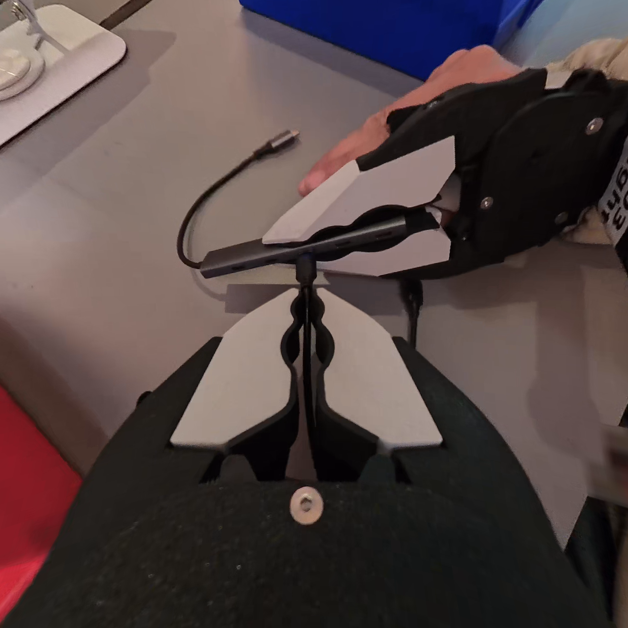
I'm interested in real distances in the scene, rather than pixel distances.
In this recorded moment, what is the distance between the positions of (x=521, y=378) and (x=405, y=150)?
15.1cm

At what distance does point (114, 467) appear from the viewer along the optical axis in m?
0.058

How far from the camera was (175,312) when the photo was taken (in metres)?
0.199

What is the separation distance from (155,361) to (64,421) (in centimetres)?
6.6

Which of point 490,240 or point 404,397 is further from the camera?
point 490,240

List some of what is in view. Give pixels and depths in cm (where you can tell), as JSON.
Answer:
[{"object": "grey table", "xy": [124, 233], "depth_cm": 22.4}, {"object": "blue bin", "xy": [392, 19], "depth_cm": 23.0}, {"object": "plug", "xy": [411, 297], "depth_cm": 19.2}, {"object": "slim grey hub", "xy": [253, 256], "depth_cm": 15.7}, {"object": "red sheet", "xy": [17, 465], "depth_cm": 14.0}, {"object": "thin black usb-c cable", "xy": [306, 340]}]

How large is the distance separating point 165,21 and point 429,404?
47.5 centimetres

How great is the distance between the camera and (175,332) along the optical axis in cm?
19.4

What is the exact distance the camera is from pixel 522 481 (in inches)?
2.23

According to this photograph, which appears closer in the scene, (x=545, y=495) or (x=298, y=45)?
(x=545, y=495)

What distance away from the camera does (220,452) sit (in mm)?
61

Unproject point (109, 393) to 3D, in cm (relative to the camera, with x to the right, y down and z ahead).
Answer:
(-13.6, 5.3, 18.3)

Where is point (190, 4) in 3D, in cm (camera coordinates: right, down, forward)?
(-14.5, -36.1, 32.1)

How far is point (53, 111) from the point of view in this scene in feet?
0.907

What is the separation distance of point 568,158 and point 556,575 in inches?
5.95

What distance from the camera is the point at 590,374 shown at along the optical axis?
0.170 metres

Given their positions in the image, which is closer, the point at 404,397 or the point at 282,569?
the point at 282,569

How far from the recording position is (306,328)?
0.146 meters
